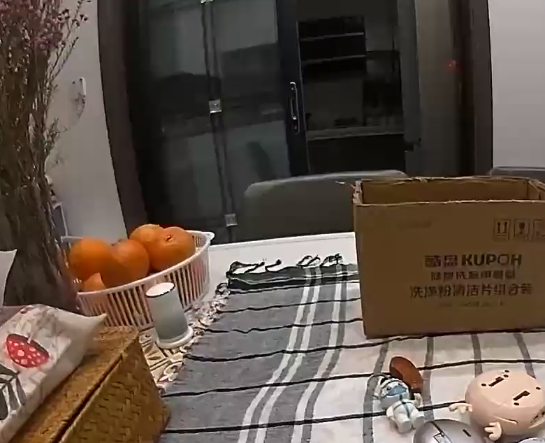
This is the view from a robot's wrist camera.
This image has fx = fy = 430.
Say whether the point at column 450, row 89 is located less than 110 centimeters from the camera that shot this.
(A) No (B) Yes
A
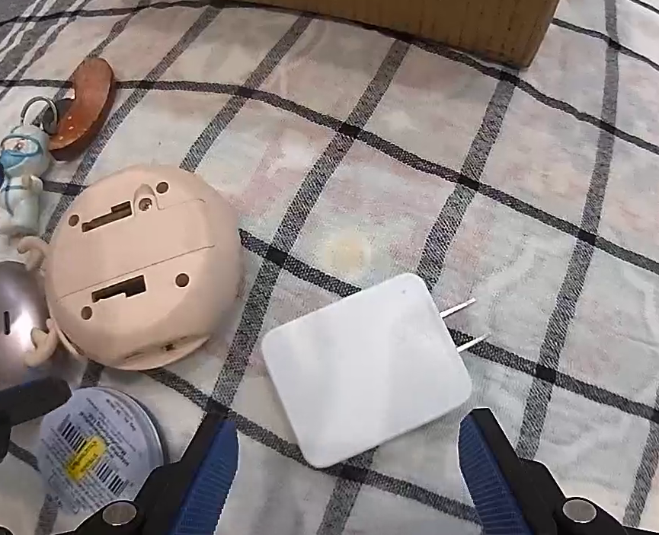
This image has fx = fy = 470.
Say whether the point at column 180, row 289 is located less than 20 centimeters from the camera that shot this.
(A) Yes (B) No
A
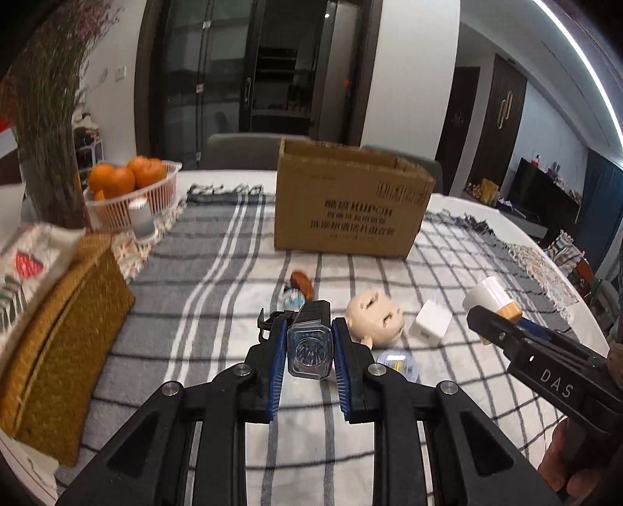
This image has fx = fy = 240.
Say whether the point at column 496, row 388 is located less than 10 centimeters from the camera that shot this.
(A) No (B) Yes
A
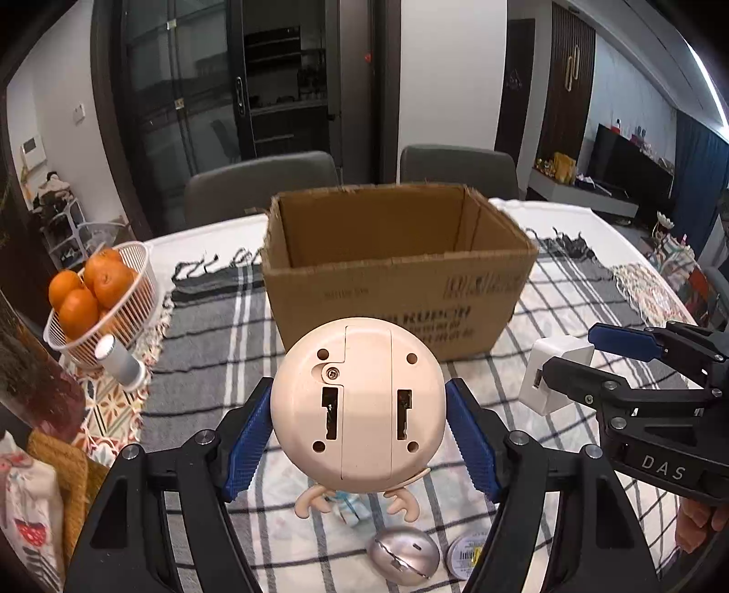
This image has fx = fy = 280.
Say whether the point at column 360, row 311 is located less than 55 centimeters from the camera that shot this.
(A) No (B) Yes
B
